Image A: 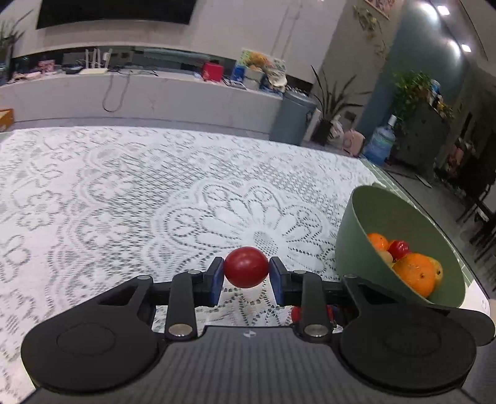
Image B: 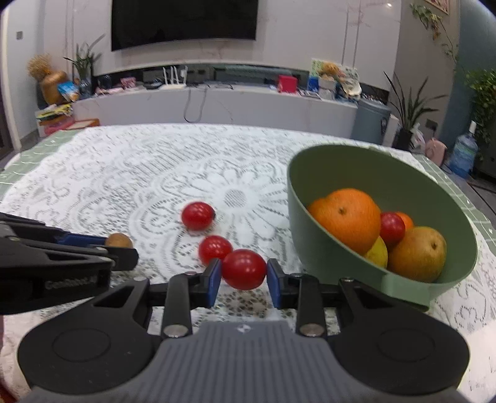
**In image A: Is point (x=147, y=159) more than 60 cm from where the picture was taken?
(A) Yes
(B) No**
B

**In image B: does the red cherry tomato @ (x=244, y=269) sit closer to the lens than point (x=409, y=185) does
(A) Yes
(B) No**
A

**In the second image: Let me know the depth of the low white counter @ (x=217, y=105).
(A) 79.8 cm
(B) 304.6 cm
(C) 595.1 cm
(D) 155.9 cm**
D

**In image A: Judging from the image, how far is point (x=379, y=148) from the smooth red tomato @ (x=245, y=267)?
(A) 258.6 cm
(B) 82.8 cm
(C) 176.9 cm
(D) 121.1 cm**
A

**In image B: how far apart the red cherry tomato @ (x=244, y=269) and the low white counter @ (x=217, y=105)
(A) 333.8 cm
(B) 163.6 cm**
B

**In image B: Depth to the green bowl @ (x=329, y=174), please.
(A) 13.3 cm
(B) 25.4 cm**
B

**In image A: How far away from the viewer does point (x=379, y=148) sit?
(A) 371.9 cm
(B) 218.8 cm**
B

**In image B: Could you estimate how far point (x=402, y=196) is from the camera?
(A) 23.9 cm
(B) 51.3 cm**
A

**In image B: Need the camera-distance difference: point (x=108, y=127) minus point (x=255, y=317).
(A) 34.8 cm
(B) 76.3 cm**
A

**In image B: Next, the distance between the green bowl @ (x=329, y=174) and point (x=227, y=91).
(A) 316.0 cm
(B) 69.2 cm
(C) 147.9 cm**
C

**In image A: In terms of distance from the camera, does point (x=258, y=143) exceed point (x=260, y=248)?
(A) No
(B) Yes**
B

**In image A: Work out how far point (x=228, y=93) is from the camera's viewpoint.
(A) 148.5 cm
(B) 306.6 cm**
A

